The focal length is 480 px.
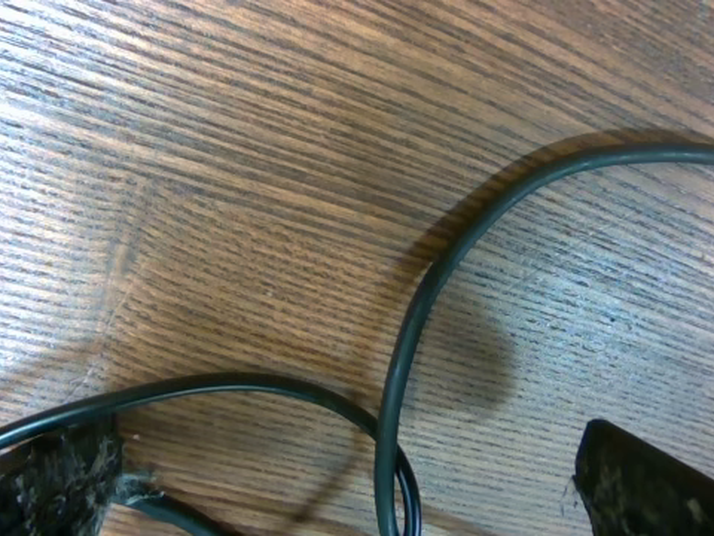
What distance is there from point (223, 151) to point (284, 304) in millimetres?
31

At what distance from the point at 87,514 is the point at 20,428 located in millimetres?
22

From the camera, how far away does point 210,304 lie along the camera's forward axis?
92 millimetres

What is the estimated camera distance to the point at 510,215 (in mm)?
96

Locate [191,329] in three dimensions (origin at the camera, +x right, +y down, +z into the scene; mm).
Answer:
(-32, 12, 93)

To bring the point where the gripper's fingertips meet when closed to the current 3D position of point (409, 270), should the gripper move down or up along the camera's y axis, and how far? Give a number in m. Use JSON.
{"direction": "up", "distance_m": 0.034}

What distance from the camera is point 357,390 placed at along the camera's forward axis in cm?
10.3

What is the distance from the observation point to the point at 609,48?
3.49 inches

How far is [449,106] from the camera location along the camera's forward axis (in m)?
0.09

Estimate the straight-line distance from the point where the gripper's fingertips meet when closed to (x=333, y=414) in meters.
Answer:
0.01

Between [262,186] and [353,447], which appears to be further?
[353,447]

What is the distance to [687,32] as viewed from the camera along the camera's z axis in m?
0.09

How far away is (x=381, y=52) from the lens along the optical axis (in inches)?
3.26

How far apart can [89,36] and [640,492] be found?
4.48 inches

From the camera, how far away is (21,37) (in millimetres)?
74

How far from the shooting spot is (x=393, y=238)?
0.308ft

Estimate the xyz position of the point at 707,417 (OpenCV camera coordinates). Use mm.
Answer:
(89, 38, 122)

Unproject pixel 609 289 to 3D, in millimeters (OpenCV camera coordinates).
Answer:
(55, 5, 105)

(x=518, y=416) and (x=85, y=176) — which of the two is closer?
(x=85, y=176)

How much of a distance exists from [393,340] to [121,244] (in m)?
0.06

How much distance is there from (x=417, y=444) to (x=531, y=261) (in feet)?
0.16

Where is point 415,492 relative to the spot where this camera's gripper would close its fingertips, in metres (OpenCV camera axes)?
(0.015, 0.018, 0.017)

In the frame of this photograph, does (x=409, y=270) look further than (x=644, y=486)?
Yes

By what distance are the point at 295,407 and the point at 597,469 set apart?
0.197 feet

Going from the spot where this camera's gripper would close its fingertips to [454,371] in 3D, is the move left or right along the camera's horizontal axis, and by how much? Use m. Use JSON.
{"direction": "right", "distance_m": 0.023}
